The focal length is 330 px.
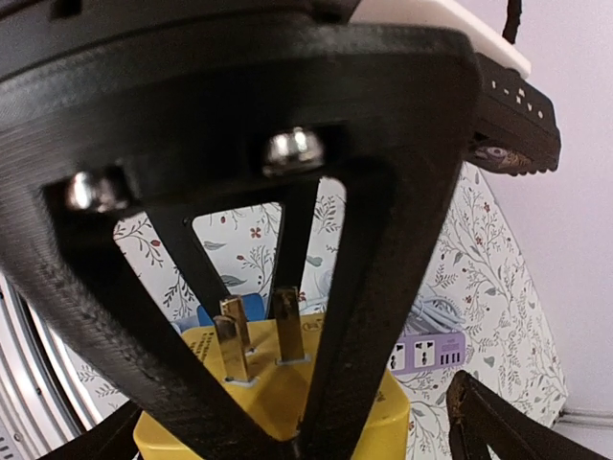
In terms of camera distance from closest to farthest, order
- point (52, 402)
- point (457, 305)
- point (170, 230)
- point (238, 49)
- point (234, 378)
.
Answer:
point (238, 49) < point (234, 378) < point (170, 230) < point (52, 402) < point (457, 305)

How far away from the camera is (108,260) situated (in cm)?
3.6

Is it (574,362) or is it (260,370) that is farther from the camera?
(574,362)

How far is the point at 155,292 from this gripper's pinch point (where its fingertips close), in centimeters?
29.4

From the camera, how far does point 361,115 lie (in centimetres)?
3.1

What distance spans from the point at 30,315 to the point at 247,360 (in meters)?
0.370

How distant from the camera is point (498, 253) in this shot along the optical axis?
52.1 centimetres

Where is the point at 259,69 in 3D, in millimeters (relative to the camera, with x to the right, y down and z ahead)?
(-4, -15, 27)

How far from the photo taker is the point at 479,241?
509 mm

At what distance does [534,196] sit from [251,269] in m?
0.488

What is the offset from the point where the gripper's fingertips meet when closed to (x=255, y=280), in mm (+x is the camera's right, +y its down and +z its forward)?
(-62, 8, 279)

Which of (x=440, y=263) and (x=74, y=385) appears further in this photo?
(x=440, y=263)

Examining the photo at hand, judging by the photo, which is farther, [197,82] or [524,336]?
[524,336]

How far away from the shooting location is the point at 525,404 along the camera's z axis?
46.1 centimetres

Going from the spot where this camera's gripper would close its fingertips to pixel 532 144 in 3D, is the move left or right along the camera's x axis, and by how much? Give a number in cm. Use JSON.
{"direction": "right", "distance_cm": 6.5}

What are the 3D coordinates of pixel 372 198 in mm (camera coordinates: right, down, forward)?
(8, -4, 39)

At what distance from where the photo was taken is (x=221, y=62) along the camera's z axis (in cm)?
2.6

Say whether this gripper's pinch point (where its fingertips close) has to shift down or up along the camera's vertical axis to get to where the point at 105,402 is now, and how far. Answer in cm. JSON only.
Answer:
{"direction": "down", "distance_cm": 14.0}

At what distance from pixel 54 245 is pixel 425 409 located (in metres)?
0.489

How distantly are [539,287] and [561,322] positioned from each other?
0.298 ft

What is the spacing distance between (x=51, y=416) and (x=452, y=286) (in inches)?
22.46

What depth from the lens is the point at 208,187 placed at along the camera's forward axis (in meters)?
0.034

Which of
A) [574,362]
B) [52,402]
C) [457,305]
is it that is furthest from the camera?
[574,362]

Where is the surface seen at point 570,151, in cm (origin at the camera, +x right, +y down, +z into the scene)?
(41.4, -12.0, 39.1)

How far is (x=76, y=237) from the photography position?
3.1cm

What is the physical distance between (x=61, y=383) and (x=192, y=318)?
0.597 feet

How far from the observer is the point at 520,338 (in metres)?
0.492
